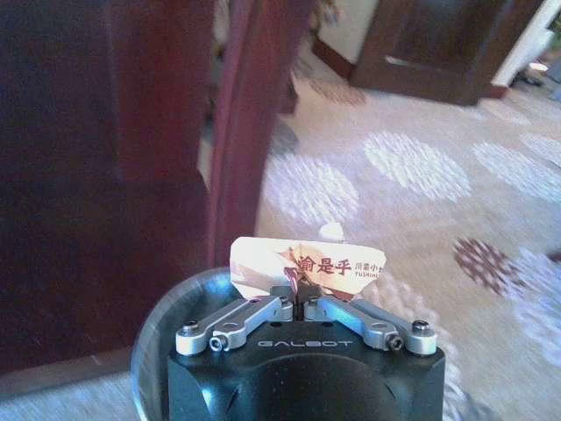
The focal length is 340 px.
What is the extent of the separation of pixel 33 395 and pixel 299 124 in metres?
1.146

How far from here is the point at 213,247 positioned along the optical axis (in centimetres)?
49.2

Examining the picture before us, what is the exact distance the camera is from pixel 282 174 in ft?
3.557

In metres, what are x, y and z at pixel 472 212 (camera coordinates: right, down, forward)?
(0.675, 0.001, 1.176)

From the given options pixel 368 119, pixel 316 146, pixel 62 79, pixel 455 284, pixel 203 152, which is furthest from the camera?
pixel 368 119

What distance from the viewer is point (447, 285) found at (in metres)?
0.887

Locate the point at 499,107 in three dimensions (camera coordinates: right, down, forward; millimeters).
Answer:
(1436, -679, 2199)

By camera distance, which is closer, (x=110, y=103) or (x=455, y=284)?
(x=110, y=103)

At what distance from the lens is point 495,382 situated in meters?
0.709

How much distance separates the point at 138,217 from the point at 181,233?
97mm

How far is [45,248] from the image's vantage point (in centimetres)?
62.6

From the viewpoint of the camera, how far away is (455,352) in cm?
74.1

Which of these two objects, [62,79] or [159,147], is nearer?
[62,79]

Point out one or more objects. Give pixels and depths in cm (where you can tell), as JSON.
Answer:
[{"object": "wrapper", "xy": [306, 267]}, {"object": "bin", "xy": [163, 324], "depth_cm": 38.4}]

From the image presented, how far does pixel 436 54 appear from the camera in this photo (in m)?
1.792

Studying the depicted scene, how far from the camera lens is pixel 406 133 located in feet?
5.074

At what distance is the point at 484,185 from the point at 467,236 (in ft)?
1.317

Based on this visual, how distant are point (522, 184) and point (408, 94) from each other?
77.9cm
